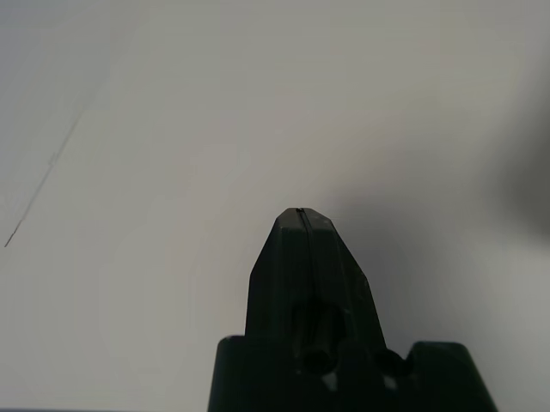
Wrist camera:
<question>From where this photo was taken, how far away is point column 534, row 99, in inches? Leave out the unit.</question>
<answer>6.2</answer>
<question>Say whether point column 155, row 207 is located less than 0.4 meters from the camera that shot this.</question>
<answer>yep</answer>
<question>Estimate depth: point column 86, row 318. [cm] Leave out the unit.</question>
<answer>28.1</answer>
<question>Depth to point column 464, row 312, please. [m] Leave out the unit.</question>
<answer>0.154</answer>
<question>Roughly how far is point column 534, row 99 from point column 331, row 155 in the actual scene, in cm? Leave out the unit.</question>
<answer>10.2</answer>
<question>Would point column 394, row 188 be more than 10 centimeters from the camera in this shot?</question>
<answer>yep</answer>
